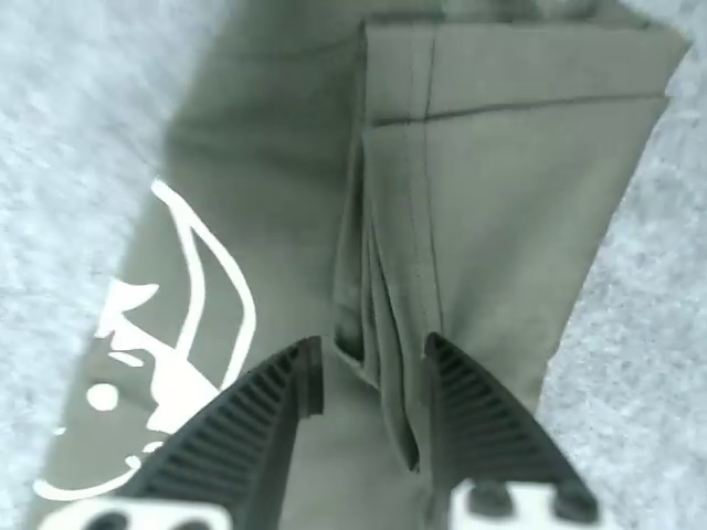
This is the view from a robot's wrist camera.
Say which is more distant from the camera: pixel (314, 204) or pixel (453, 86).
pixel (314, 204)

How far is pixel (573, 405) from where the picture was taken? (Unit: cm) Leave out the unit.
17.7

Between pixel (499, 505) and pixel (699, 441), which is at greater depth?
pixel (699, 441)

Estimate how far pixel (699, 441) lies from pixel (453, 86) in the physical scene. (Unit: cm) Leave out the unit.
14.9

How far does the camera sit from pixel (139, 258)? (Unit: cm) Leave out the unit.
18.5

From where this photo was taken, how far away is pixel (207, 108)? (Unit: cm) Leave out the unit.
17.4

